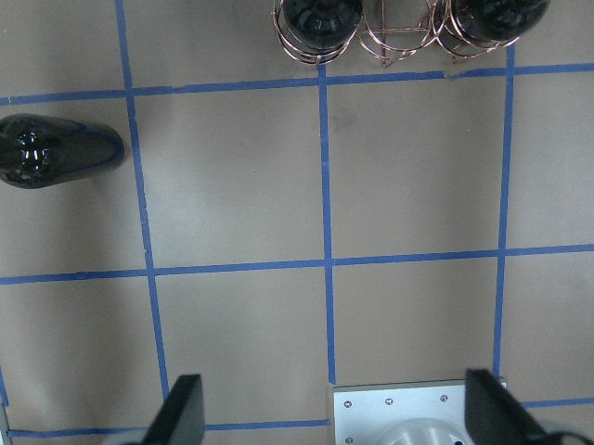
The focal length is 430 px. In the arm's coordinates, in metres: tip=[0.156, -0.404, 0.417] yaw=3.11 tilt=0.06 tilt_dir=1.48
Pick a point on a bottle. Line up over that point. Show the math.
Bottle: pixel (46, 150)
Where the gripper would land: (309, 218)
Gap right in the image ~ -0.245 m
Gap up in the image ~ 0.093 m
Image right, in the arm's axes = (cos(yaw), sin(yaw)) = (cos(3.11), sin(3.11)) = (-1.000, 0.032)
Image up, in the arm's axes = (-sin(yaw), cos(yaw)) = (-0.032, -1.000)
Move = gap right * image right + gap up * image up = -0.245 * (-1.000, 0.032) + 0.093 * (-0.032, -1.000) = (0.242, -0.101) m
New position = tip + move = (0.156, -0.404) + (0.242, -0.101) = (0.398, -0.505) m
Length of the move = sqrt(0.242**2 + (-0.101)**2) = 0.262 m
Lined up already (within 0.02 m)? 0.262 >= 0.02, so no
